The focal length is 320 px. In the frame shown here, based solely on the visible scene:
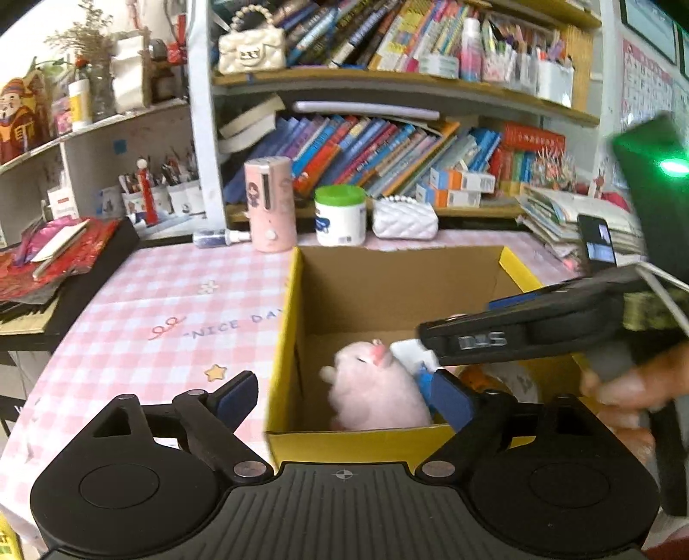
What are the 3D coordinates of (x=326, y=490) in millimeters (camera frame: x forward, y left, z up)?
(54, 4, -37)

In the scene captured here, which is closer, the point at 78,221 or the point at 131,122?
the point at 78,221

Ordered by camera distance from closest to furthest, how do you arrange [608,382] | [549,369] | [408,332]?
1. [608,382]
2. [549,369]
3. [408,332]

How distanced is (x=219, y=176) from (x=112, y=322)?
1.108 feet

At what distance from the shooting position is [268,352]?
0.37 m

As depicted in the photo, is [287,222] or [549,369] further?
[287,222]

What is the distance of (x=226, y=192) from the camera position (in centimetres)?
65.9

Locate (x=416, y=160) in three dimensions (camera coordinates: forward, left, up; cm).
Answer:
(66.7, -15.8, 30.9)

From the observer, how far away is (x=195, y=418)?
0.08m

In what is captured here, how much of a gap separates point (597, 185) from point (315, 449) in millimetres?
929

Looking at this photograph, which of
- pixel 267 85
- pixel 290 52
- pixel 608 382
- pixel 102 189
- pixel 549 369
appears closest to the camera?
pixel 608 382

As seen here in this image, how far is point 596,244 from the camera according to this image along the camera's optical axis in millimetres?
459

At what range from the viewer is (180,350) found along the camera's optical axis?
36.5cm

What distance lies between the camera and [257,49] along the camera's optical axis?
17.19 inches

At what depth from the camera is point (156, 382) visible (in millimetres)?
319

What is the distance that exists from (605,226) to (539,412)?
2.011ft

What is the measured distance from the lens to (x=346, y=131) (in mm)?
625

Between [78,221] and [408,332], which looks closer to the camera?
[408,332]

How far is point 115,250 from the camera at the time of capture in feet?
1.78

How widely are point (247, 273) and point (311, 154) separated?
30.7 cm

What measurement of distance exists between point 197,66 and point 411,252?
51.3 centimetres

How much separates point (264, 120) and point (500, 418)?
0.65m

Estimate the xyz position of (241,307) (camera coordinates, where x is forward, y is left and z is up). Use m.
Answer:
(0.440, 0.149, -0.014)
